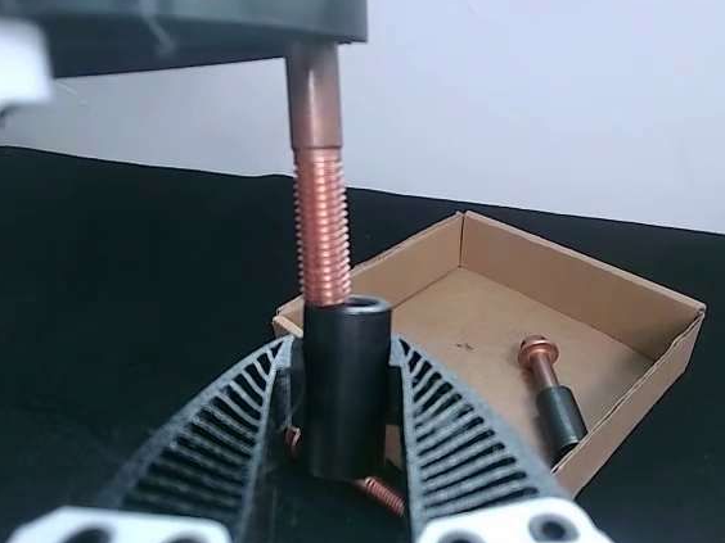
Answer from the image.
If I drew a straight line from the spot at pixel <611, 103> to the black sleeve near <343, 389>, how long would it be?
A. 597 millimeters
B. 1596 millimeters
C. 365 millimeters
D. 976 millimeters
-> C
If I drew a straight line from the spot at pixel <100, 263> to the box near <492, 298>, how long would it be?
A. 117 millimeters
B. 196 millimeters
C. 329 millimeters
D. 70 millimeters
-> C
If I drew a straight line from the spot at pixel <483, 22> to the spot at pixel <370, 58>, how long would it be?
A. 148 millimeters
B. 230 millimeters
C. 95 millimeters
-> C
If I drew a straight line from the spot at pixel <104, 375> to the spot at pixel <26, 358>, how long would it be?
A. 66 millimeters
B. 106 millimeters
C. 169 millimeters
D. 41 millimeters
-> A
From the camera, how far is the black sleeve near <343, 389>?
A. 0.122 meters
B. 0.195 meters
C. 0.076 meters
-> A
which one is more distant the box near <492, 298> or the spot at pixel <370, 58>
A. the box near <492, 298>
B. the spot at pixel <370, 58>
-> B
